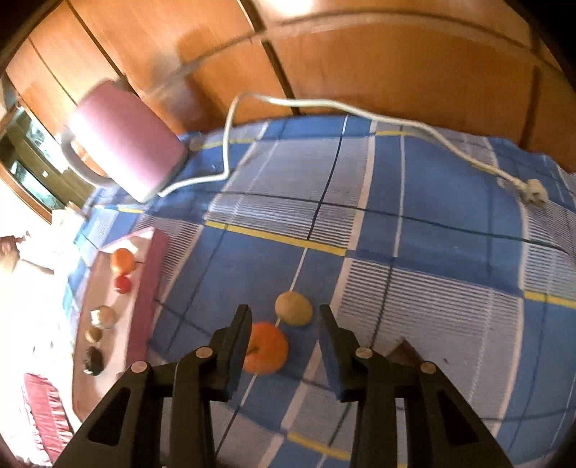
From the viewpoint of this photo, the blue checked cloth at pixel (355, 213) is 19.2 cm away.
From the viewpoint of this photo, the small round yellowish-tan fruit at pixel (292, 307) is 15.2 cm away.
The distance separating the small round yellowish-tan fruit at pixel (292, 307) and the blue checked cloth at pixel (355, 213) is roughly 10.2 cm.
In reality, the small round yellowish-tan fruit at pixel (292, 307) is 2.9 cm wide.
